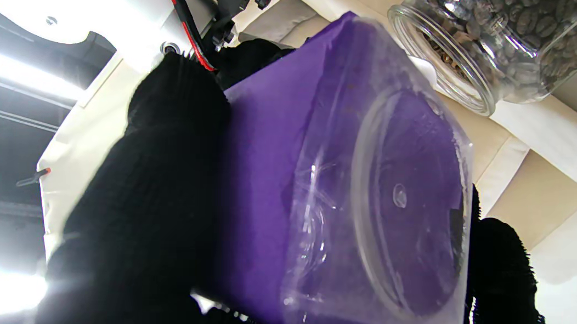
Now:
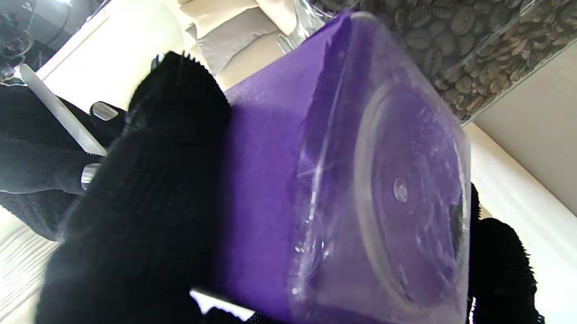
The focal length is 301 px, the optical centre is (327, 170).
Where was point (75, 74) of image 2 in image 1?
[127, 80]
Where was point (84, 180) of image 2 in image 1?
hidden
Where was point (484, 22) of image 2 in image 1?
out of view
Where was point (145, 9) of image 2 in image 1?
hidden
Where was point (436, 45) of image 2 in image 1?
out of view
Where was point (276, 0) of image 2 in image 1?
out of view
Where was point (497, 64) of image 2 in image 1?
out of view
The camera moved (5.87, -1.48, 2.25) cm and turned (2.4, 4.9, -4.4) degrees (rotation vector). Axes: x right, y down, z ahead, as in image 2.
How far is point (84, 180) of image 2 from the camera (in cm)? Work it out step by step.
Same point in image 1: hidden, so can't triangulate
Depth: about 14.7 cm
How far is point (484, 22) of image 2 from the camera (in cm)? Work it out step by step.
Same point in image 1: out of view, so can't triangulate
Depth: about 12.3 cm
